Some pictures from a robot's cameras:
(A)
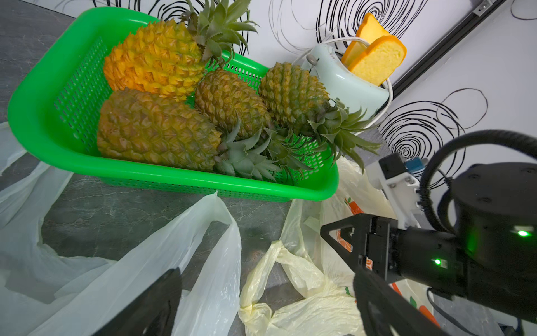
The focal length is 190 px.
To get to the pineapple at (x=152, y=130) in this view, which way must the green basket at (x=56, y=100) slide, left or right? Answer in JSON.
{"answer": "right"}
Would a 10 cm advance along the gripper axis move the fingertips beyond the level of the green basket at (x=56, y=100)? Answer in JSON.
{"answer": false}
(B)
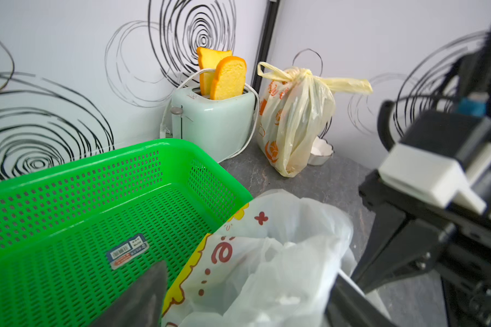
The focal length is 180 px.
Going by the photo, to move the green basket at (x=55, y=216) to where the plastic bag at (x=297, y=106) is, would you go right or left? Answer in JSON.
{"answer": "right"}
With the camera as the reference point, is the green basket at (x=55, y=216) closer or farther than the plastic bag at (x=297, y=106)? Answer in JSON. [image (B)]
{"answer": "closer"}
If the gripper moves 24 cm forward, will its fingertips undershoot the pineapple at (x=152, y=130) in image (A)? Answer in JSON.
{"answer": false}
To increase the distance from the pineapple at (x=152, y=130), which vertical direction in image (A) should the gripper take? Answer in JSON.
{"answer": "down"}
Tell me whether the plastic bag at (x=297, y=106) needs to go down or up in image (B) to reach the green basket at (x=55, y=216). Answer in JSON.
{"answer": "down"}
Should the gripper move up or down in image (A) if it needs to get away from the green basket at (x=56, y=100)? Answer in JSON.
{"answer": "down"}
